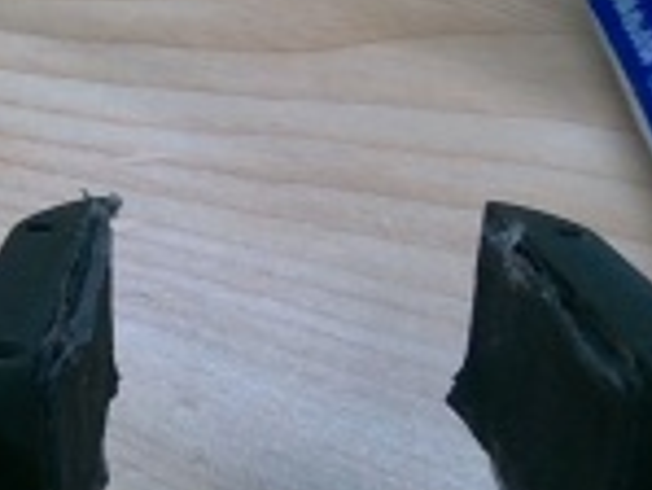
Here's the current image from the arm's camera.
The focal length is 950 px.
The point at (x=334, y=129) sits 6.6 inches from the camera.
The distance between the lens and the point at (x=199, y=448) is 5.2 inches.
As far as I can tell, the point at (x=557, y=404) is 3.3 inches from the camera.
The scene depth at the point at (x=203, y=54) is 7.1 inches.
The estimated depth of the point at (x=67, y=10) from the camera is 7.4 inches.
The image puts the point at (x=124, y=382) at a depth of 5.5 inches.
